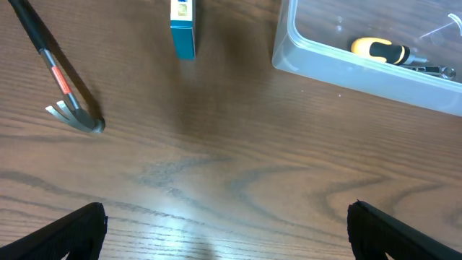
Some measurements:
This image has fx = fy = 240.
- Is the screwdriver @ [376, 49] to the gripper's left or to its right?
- Right!
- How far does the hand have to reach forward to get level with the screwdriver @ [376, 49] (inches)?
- Close to 9.3 inches.
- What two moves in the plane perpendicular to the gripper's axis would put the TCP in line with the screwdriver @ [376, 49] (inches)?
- Shift 7.1 inches to the right and 1.4 inches up.
